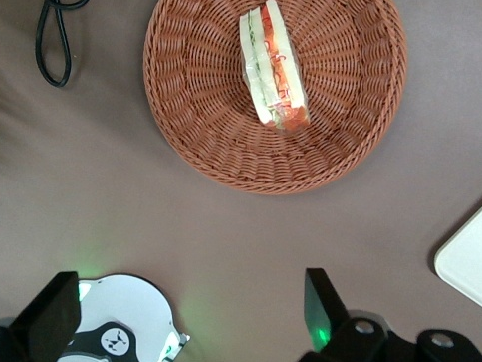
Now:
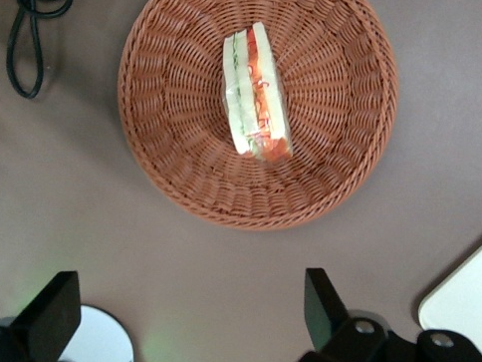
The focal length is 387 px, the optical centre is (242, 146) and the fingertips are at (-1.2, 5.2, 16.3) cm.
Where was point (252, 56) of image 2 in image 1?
[267, 31]
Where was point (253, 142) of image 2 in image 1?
[275, 111]
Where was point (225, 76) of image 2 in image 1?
[244, 52]
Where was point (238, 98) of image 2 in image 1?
[258, 72]
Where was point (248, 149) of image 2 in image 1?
[271, 118]
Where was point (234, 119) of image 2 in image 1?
[256, 91]
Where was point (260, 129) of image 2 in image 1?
[281, 99]
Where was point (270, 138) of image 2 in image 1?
[290, 107]
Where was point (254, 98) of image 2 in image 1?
[273, 71]
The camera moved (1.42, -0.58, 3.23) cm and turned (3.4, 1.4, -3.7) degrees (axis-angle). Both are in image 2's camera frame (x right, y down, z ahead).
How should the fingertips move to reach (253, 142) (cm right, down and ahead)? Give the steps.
Same point in image 1: (275, 111)
Lens distortion: small
Corrected for the turn = (275, 111) rotated by (-3.4, -1.4, 3.7) degrees = (267, 136)
Disparity in x = 267 − 253 = 14 px
Pixels from centre = 267 − 242 = 25 px
Depth = (focal length × move right − pixels from centre × move ahead) / disparity = (387 × 1.42 − 25 × 3.23) / 14 = (549.54 − 80.75) / 14 = 468.79 / 14 = 33.5 cm
Right of the camera = (x − centre x) × depth / focal length = (253 − 242) × 33.5 / 387 = 1.0 cm
Down from the camera = (y − centre y) × depth / focal length = (142 − 146) × 33.5 / 387 = -0.3 cm
From the fingertips = (right, down, depth) − fingertips = (1.0, -0.3, 33.5) − (-1.2, 5.2, 16.3) = (2.2, -5.5, 17.2) cm
Would the fingertips close on that exact spot? no
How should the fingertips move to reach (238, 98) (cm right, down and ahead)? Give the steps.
Same point in image 1: (258, 72)
Lens distortion: small
Corrected for the turn = (258, 72) rotated by (-3.4, -1.4, 3.7) degrees = (252, 96)
Disparity in x = 252 − 238 = 14 px
Pixels from centre = 252 − 242 = 10 px
Depth = (focal length × move right − pixels from centre × move ahead) / disparity = (387 × 1.42 − 10 × 3.23) / 14 = (549.54 − 32.3) / 14 = 517.24 / 14 = 36.9 cm
Right of the camera = (x − centre x) × depth / focal length = (238 − 242) × 36.9 / 387 = -0.4 cm
Down from the camera = (y − centre y) × depth / focal length = (98 − 146) × 36.9 / 387 = -4.6 cm
From the fingertips = (right, down, depth) − fingertips = (-0.4, -4.6, 36.9) − (-1.2, 5.2, 16.3) = (0.8, -9.8, 20.6) cm
Would the fingertips close on that exact spot? no
